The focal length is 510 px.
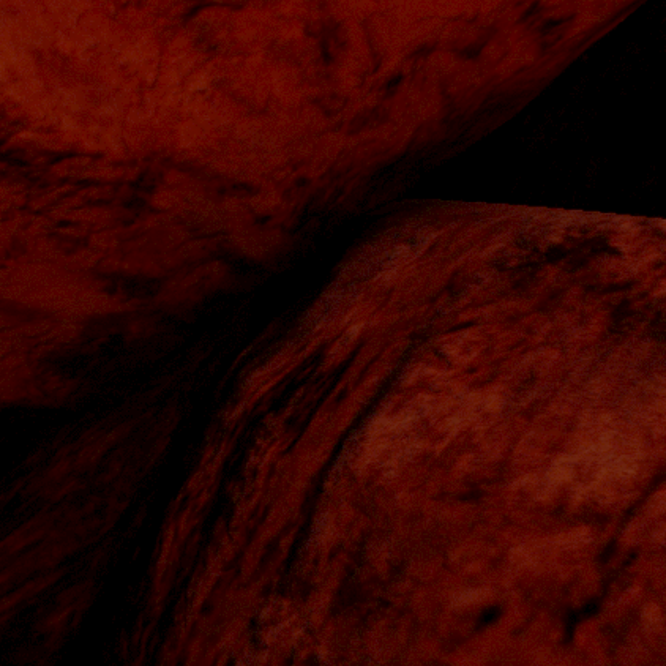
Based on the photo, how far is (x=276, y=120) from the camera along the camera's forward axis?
270 centimetres

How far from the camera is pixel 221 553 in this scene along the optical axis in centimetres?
200

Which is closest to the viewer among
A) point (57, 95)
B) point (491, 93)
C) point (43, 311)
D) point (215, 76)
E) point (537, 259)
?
point (57, 95)

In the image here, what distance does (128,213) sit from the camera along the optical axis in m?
2.76

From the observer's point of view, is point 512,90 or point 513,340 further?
point 512,90

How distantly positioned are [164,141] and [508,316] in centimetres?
181

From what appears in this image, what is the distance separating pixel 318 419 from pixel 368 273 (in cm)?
119

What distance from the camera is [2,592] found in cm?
274

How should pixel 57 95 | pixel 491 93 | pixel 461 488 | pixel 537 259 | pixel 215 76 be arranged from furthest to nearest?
pixel 491 93 → pixel 537 259 → pixel 215 76 → pixel 57 95 → pixel 461 488

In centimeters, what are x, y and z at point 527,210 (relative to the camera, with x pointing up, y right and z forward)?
(75, 124, 330)

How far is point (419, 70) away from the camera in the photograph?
9.52 feet

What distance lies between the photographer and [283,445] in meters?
2.19

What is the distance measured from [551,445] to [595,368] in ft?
1.48

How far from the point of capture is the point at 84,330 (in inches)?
124

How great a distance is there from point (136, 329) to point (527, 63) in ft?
9.47

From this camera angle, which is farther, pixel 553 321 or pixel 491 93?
pixel 491 93

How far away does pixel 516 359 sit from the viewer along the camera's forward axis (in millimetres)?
2172

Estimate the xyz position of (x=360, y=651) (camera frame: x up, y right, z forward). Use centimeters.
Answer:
(-102, 9, 150)

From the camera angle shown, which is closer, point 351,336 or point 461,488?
point 461,488

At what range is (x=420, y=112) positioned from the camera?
3135 millimetres

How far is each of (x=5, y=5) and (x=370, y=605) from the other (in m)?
2.41

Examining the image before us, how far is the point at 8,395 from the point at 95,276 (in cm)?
100

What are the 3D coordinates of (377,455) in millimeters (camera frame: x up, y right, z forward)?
(-486, 178, 1931)
